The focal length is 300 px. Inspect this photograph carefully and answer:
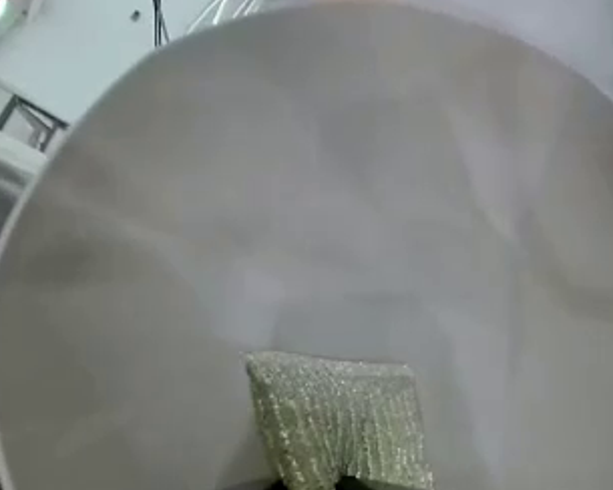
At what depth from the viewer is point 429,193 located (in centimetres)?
18.9

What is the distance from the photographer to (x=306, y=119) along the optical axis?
0.669 feet

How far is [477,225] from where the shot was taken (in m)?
0.18

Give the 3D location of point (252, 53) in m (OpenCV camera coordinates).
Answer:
(-0.040, -0.146, 0.224)

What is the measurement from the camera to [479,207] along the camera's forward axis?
184 millimetres

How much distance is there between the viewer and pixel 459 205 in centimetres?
18.5

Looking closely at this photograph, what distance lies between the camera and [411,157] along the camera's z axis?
196 millimetres

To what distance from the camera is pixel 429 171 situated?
0.19m

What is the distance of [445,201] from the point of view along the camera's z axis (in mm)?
187

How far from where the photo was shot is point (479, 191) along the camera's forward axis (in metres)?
0.19
